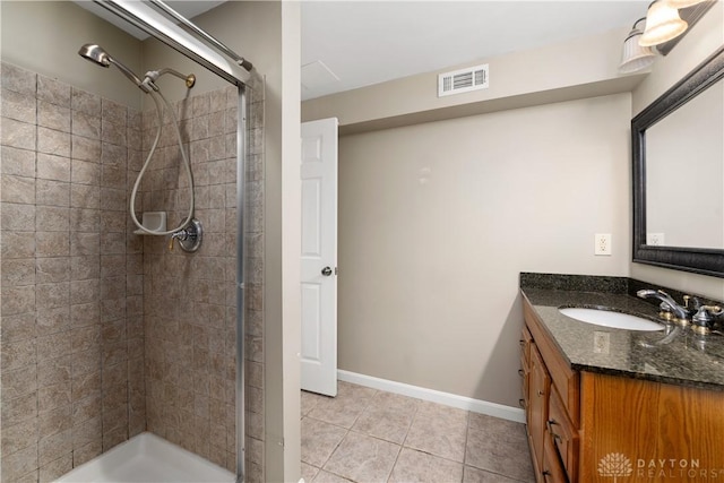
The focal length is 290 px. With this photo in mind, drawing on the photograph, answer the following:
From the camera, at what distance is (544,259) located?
1892mm

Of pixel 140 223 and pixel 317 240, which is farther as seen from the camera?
pixel 317 240

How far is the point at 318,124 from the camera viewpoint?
7.28 ft

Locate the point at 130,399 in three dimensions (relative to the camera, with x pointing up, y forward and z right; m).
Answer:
(-0.88, 1.64, -1.29)

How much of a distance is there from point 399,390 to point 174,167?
84.3 inches

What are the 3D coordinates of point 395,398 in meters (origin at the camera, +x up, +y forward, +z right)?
(-1.20, 2.23, 0.25)

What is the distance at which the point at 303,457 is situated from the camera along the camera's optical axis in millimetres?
1613

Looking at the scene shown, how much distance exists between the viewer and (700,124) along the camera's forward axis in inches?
47.1

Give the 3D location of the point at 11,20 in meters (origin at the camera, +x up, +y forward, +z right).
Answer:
(0.93, 1.23, -1.47)

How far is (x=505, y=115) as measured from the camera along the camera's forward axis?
1977 mm

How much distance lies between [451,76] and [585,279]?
153cm

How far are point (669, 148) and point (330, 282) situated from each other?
2.03 metres

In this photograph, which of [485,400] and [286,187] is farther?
[485,400]

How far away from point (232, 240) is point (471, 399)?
1.91 metres

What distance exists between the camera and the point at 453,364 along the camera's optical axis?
2135mm

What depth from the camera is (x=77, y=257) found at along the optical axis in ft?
4.71

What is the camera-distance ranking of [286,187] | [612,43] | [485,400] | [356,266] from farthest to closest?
[356,266]
[485,400]
[612,43]
[286,187]

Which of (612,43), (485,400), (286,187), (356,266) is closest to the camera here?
(286,187)

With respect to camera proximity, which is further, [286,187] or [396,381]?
[396,381]

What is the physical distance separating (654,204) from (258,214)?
1.97 m

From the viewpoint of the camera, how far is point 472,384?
6.80 feet

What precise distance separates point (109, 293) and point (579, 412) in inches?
81.4

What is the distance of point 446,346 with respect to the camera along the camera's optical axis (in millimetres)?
2156
